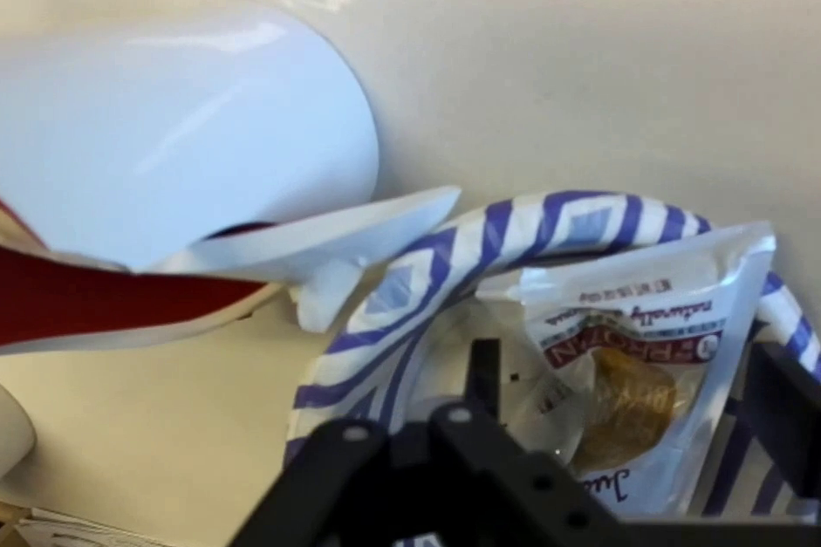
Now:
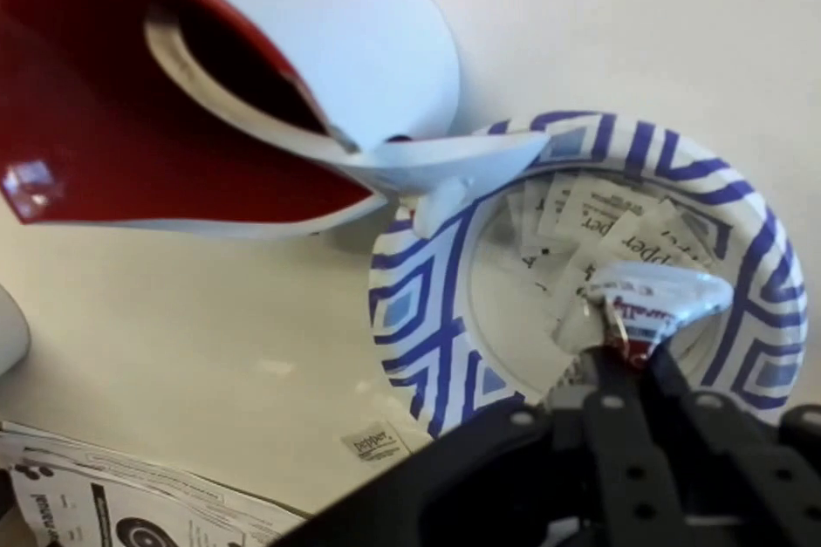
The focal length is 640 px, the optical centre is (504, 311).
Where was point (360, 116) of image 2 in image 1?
[133, 232]
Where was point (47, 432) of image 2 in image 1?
[72, 517]
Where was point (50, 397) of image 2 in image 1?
[67, 484]
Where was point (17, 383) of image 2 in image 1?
[35, 472]
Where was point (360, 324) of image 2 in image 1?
hidden
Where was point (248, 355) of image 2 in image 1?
[232, 438]
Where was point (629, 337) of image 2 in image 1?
moved
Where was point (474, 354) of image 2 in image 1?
hidden
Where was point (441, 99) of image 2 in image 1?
[334, 163]
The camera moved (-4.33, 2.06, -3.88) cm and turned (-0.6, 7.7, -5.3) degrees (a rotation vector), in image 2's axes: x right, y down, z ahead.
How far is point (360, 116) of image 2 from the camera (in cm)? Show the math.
Same point in image 1: (133, 232)
Lens distortion: small
With the camera's turn undone = (133, 232) rotated by (0.6, -7.7, 5.3) degrees = (17, 176)
Disparity in x = 17 - 360 = -343 px
Pixels from centre = 17 - 504 = -487 px
Depth = (focal length * move right - pixels from centre * move ahead) / disparity = (640 * (-4.33) - (-487) * (-3.88)) / (-343) = (-2771.2 - 1889.56) / (-343) = -4660.76 / (-343) = 13.6 cm
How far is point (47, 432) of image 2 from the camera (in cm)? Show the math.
Same point in image 1: (72, 517)
Lens distortion: small
With the camera's turn undone = (72, 517) rotated by (0.6, -7.7, 5.3) degrees = (-85, 483)
Disparity in x = -85 - 47 = -132 px
Pixels from centre = -85 - 504 = -589 px
Depth = (focal length * move right - pixels from centre * move ahead) / disparity = (640 * (-4.33) - (-589) * (-3.88)) / (-132) = (-2771.2 - 2285.32) / (-132) = -5056.52 / (-132) = 38.3 cm
